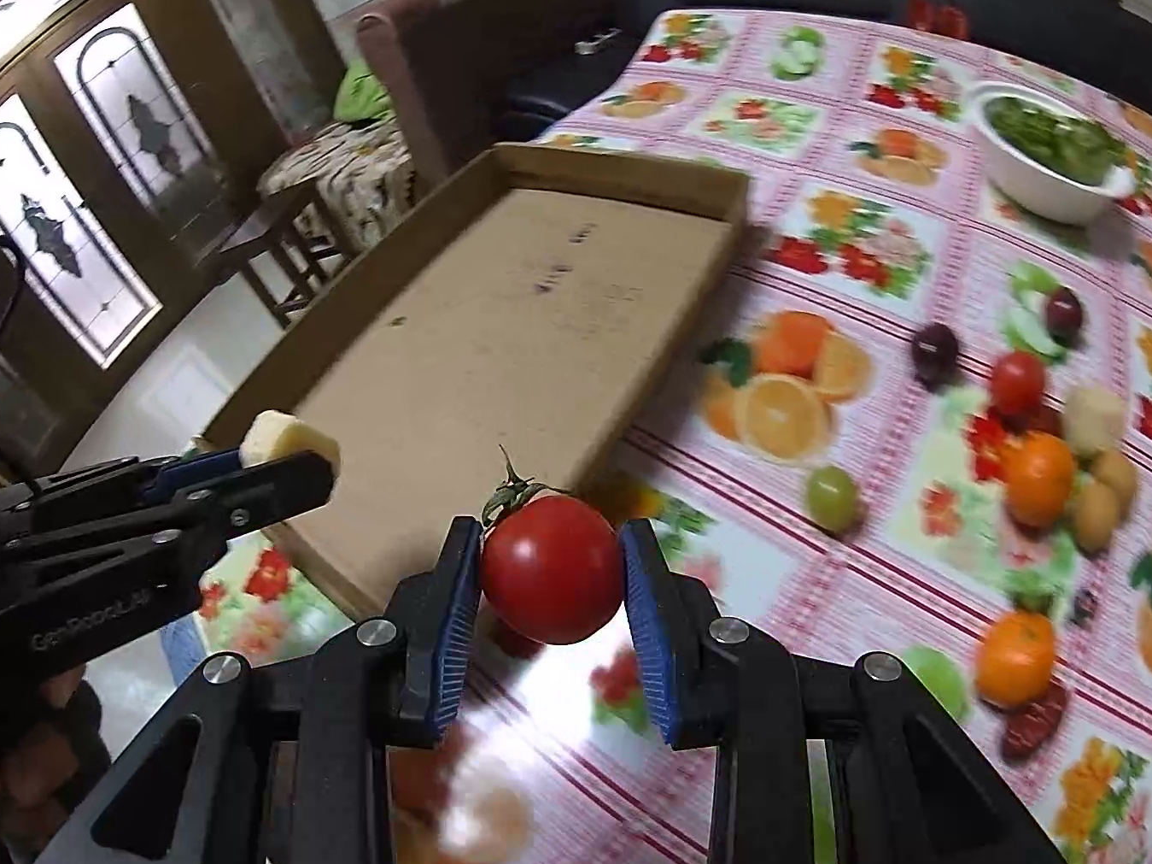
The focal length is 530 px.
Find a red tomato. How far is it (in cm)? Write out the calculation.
Location: (550, 558)
Opposite edges: (493, 607), (615, 537)
Apparent span = √((615 - 493)² + (607 - 537)²) = 141 px
Real span ≈ 3.0 cm
Depth = focal length · real span / apparent span = 530 · 3.0 / 141 = 11.3 cm
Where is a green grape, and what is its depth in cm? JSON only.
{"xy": [830, 493], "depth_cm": 17.0}
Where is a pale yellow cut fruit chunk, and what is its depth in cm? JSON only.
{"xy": [279, 435], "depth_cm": 15.9}
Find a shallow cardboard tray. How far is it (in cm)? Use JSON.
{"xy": [526, 308], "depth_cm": 29.4}
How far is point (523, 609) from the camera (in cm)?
10.2
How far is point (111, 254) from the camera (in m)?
2.01
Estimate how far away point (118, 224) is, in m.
1.97
